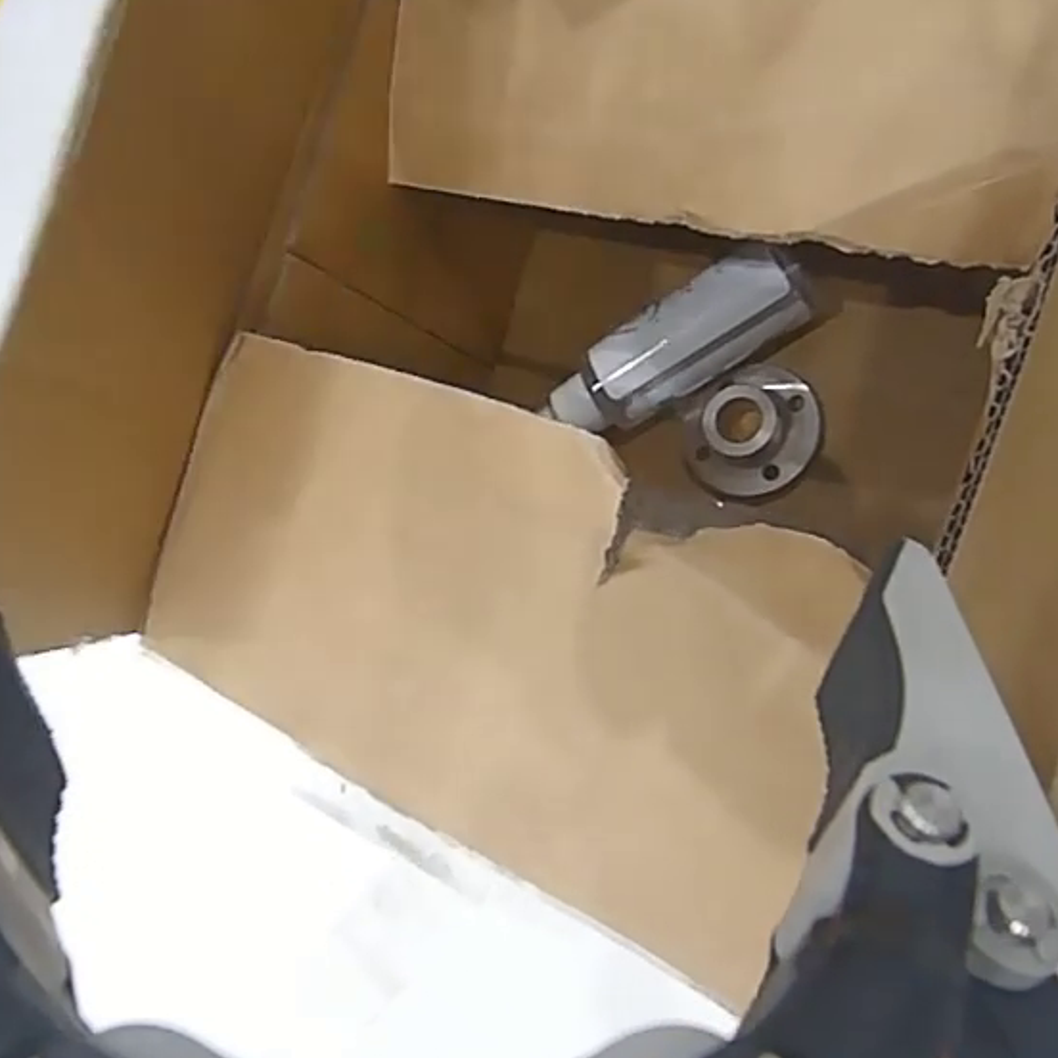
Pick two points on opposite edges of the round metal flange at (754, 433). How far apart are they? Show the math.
Physical size: about 5.5 cm
Opposite edges: (754, 365), (754, 499)
Apparent size = 499 - 365 = 134 px
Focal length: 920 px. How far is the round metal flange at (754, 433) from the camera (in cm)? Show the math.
Distance from the camera = focal length * physical size / apparent size = 920 * 5.5 / 134 = 37.8 cm
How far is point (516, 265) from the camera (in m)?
0.426
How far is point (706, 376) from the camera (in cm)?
37.6
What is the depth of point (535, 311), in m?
0.432
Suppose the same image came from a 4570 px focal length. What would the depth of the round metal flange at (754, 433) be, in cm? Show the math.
Distance from the camera = focal length * physical size / apparent size = 4570 * 5.5 / 134 = 187.6 cm
